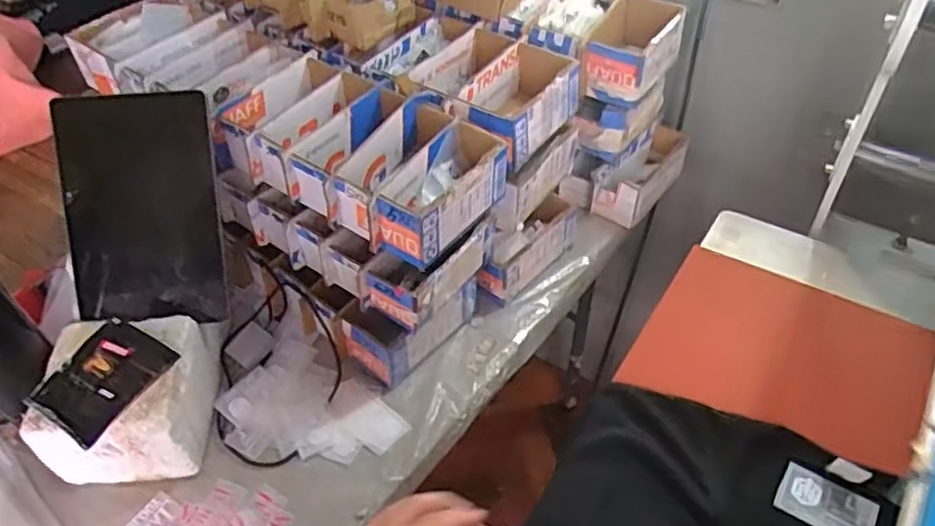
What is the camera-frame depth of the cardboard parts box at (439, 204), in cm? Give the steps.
Opposite edges: (383, 249), (498, 138)
Actual size across the view: about 17.2 cm
Size in pixels = sqrt((498 - 383)^2 + (249 - 138)^2) = 160 px
Focal length: about 680 px
Depth = focal length * actual size / size in pixels = 680 * 17.2 / 160 = 73.1 cm
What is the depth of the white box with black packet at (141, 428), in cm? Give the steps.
Opposite edges: (22, 417), (212, 417)
Actual size across the view: about 19.9 cm
Size in pixels = 212 - 22 = 190 px
Depth = focal length * actual size / size in pixels = 680 * 19.9 / 190 = 71.2 cm
